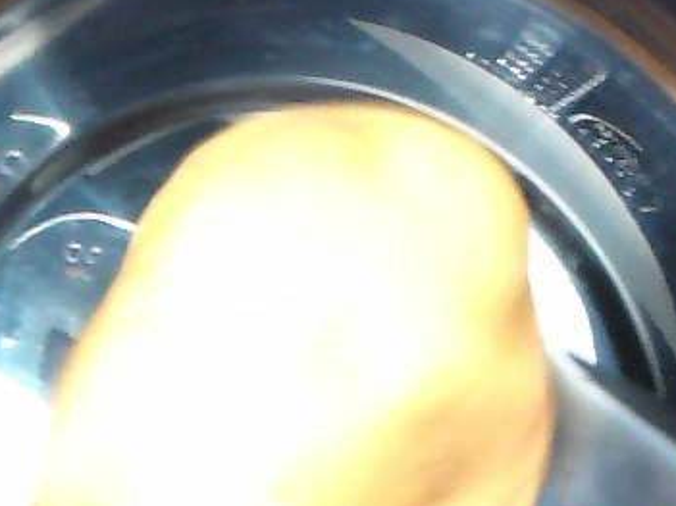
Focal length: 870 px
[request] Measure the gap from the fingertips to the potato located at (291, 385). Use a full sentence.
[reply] Distance from the claw tips to the potato located at (291, 385) is estimated at 1.7 inches.
